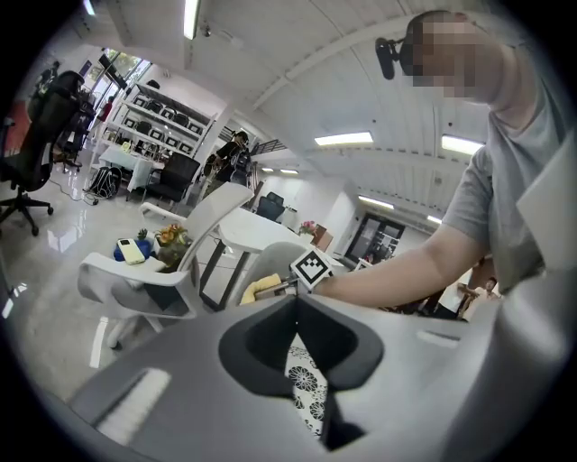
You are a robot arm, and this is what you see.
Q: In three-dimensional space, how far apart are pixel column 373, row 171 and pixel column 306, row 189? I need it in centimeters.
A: roughly 240.8 centimeters
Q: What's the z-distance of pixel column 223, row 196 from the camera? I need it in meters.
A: I'd estimate 0.538 meters.
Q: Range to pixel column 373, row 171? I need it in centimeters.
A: It's about 304.5 centimeters away.
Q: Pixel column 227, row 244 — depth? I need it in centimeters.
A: 31.5 centimeters, roughly.
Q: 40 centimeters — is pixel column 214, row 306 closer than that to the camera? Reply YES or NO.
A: NO
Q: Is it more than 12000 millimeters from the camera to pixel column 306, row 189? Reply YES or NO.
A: NO
